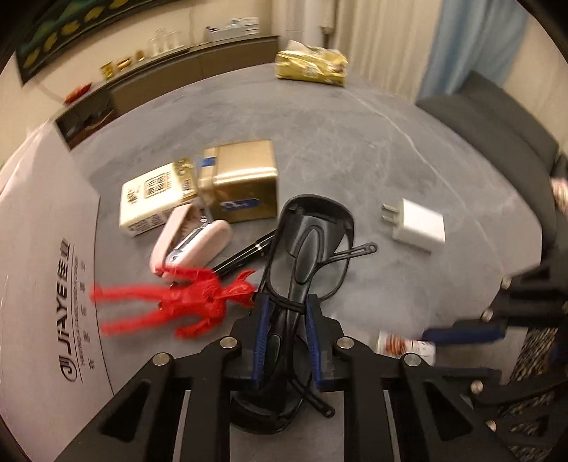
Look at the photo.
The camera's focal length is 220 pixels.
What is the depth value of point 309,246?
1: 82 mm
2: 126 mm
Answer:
2
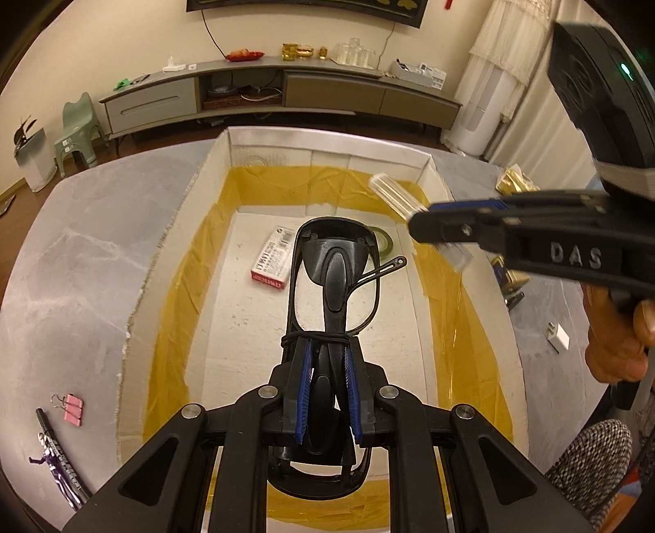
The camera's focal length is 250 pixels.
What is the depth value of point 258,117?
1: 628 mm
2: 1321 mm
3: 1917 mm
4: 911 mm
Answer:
2
